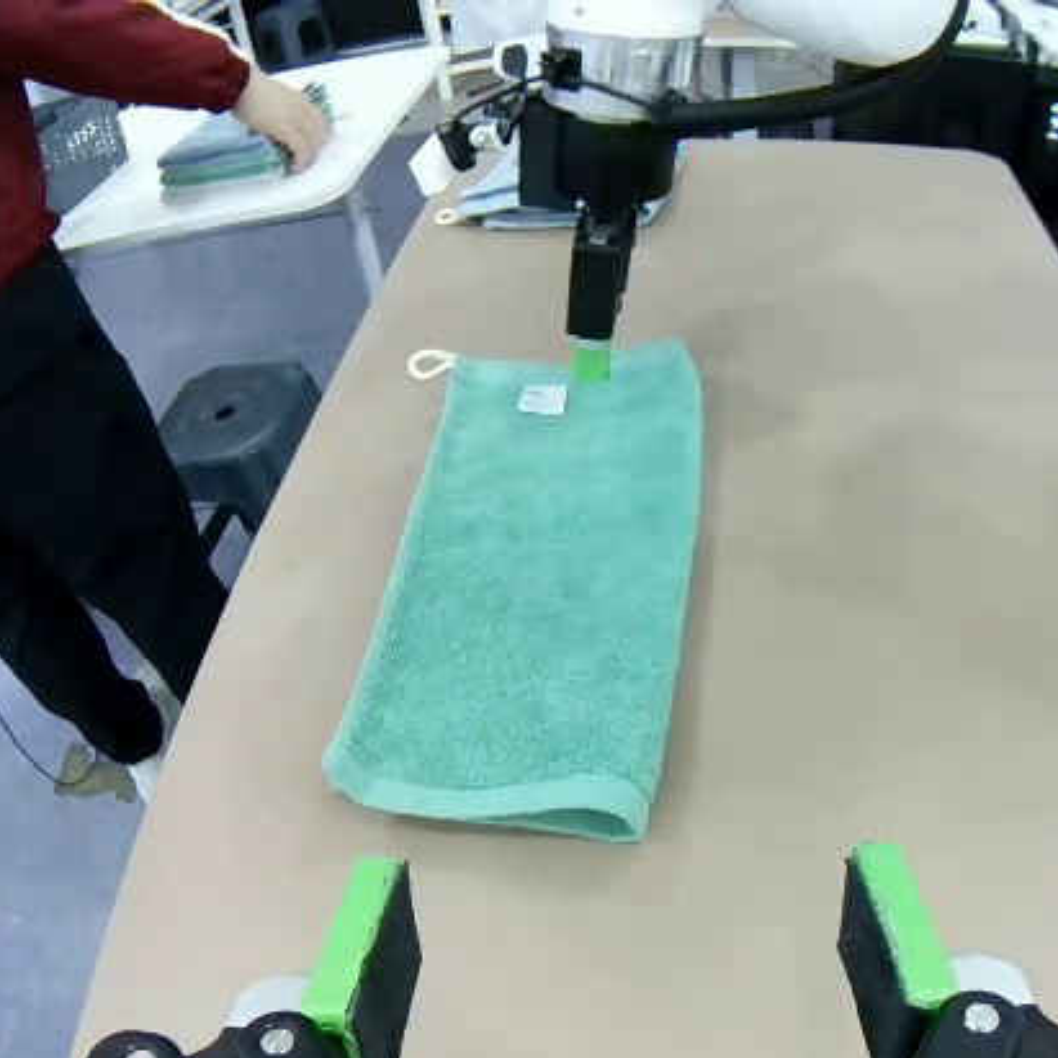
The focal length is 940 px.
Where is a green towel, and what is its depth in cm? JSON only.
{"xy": [518, 670], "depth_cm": 49.0}
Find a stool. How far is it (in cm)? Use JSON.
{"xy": [232, 426], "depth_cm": 141.7}
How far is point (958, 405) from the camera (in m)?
0.602
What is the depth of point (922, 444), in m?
0.579
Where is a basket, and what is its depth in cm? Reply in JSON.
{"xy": [78, 129], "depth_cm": 100.9}
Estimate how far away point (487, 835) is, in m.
0.433
